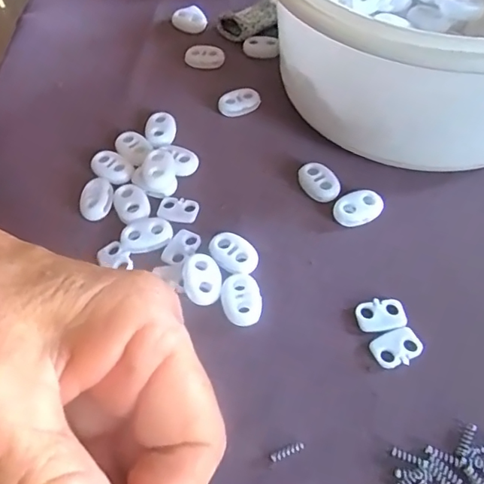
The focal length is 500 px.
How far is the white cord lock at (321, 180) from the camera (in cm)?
23.0
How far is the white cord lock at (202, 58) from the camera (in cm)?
28.7
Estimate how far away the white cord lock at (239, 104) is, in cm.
26.3
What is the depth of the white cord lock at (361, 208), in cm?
22.1
